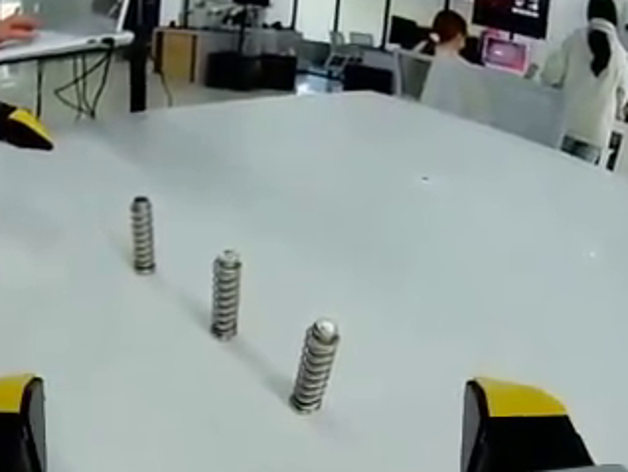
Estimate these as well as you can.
Comparing the spot at pixel (x=445, y=194) and the spot at pixel (x=559, y=350), the more distant object is the spot at pixel (x=445, y=194).
The depth of the spot at pixel (x=295, y=342) exceeds that of the spot at pixel (x=433, y=445) by 60 millimeters.
Between the spot at pixel (x=133, y=467) and the spot at pixel (x=433, y=81), the nearer to the camera turns out to be the spot at pixel (x=133, y=467).
From the lens, the spot at pixel (x=472, y=309) is about 322 millimeters away.
Measured point to point, the spot at pixel (x=472, y=309) and the spot at pixel (x=433, y=81) are 1102 millimeters apart.
Straight-line distance, the spot at pixel (x=559, y=350) to the spot at pixel (x=445, y=194): 304 millimeters.
